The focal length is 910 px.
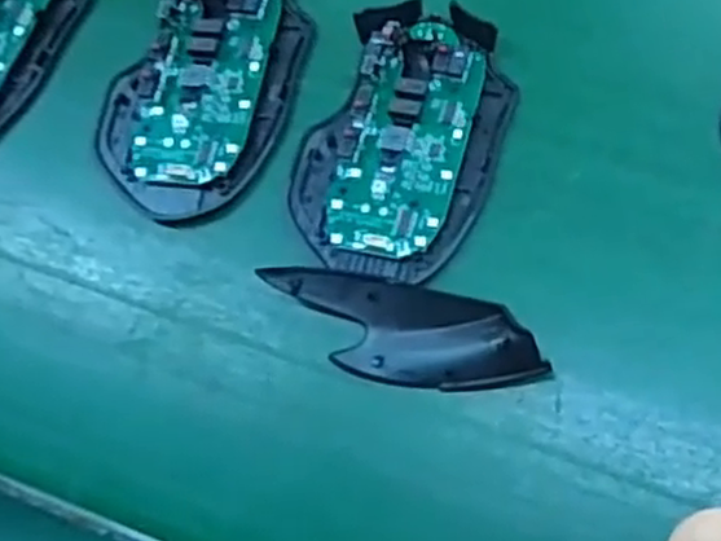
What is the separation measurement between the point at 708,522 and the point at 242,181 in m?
0.24

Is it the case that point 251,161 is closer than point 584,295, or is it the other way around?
point 584,295

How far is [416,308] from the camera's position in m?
0.33

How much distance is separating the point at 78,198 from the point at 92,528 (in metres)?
0.12

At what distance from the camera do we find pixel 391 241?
33.5cm

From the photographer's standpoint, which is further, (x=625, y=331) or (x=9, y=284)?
(x=9, y=284)

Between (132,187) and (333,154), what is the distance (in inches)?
3.04

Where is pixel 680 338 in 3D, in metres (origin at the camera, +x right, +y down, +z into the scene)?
(0.110, 0.024, 0.307)

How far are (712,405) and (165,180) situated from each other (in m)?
0.22

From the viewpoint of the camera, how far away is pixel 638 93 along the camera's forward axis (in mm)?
337

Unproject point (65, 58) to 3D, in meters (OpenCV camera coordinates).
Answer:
(-0.119, -0.089, 0.403)

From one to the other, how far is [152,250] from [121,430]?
0.07 m

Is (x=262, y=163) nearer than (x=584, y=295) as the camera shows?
No

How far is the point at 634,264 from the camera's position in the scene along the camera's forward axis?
31.8cm

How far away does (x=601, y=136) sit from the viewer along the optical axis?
0.34m

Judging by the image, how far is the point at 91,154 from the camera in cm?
38.3

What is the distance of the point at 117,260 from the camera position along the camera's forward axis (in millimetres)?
370

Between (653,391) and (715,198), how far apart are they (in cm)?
7.4

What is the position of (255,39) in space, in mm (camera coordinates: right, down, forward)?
(-41, -94, 377)

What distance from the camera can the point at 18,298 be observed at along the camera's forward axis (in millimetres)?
372

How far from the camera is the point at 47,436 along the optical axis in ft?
1.15
